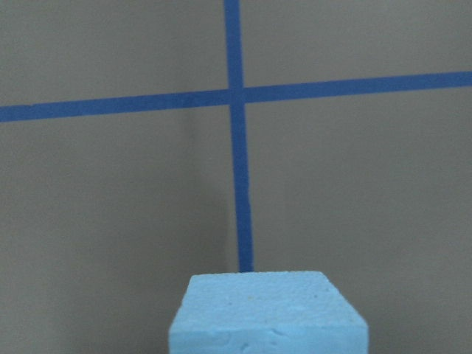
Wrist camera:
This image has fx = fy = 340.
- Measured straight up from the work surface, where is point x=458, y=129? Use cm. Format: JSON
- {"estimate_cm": 0.0}
